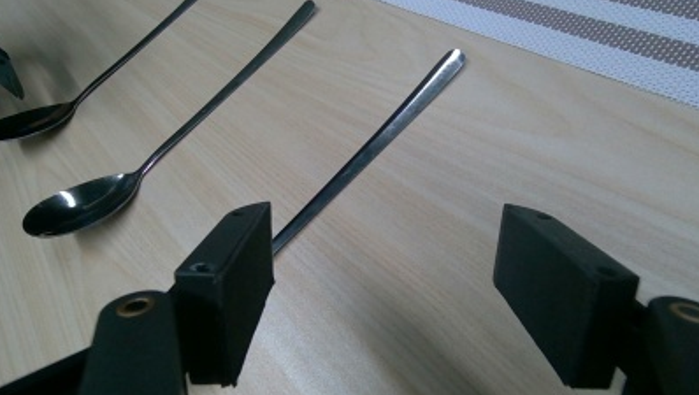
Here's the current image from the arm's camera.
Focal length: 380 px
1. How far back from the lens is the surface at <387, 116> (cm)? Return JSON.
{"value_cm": 16.7}
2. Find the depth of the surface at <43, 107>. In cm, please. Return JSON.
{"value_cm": 24.3}
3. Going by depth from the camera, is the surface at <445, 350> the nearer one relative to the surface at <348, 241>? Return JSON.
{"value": true}
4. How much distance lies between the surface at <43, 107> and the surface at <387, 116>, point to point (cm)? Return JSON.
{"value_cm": 22.9}
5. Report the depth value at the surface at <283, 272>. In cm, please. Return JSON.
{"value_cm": 14.7}
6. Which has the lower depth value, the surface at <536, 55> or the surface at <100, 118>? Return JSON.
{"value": "surface at <536, 55>"}
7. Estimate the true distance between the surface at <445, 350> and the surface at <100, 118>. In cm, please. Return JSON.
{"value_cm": 23.3}
